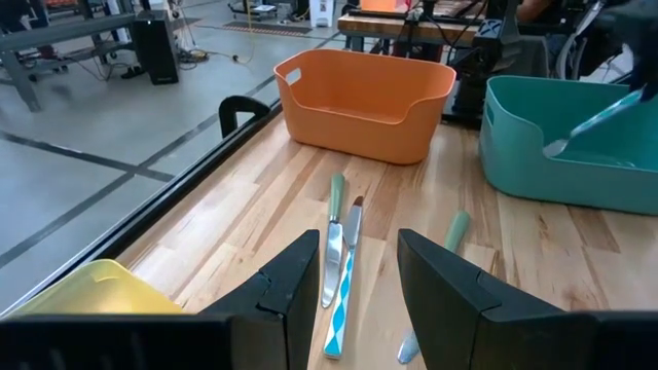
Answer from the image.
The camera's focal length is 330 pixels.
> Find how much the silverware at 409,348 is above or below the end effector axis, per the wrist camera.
0.176 m down
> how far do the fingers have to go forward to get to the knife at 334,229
0.269 m
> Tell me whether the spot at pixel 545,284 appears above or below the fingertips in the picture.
below
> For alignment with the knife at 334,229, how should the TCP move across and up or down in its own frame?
0.007 m left; 0.132 m down
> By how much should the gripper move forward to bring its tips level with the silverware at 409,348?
0.128 m
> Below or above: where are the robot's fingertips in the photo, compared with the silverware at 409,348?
above
